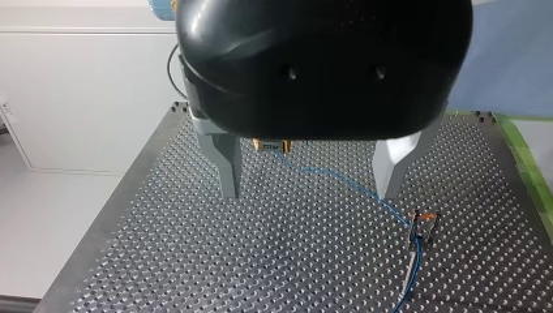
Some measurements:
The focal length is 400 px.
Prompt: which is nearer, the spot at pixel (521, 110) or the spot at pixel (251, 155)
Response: The spot at pixel (251, 155).

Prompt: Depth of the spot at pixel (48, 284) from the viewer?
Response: About 4.8 feet.

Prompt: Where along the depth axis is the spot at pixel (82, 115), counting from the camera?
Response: About 5.7 feet.

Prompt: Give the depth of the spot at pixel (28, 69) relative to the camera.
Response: About 5.3 feet.

